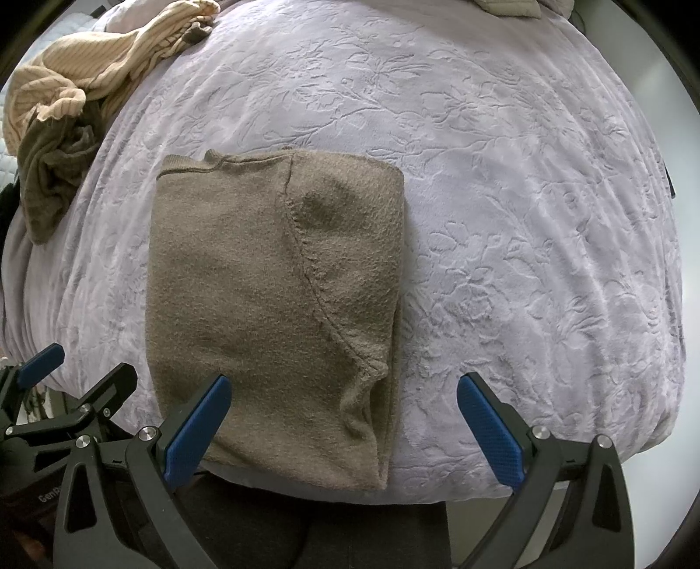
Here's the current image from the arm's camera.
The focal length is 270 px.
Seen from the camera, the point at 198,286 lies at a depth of 192 mm.
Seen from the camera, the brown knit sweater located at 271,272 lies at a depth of 190 mm.
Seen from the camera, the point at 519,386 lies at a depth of 173 mm.
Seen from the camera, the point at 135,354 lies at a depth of 237 mm.
